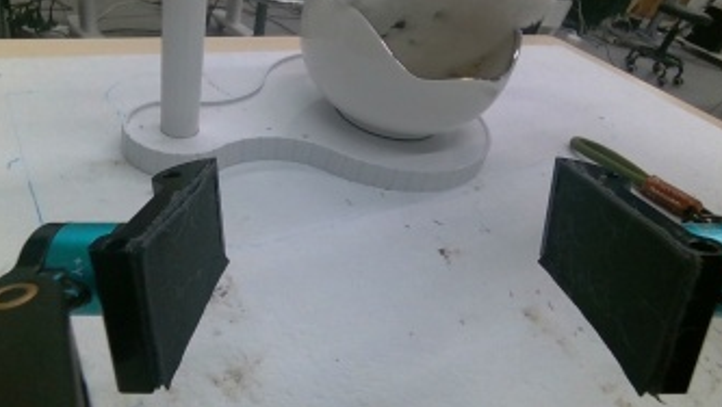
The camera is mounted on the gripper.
Operator: How far off is the upright white post located at <181, 22> from whoever took this picture? Roughly is fine.
Robot: 22 centimeters.
Operator: How far off is the white egg-shaped bowl located at <393, 76> from whoever took this picture? Roughly is fine.
Robot: 25 centimeters.
Operator: How far off is pixel <497, 180> from whoever took this picture? Roughly is fine.
Robot: 33 centimeters.
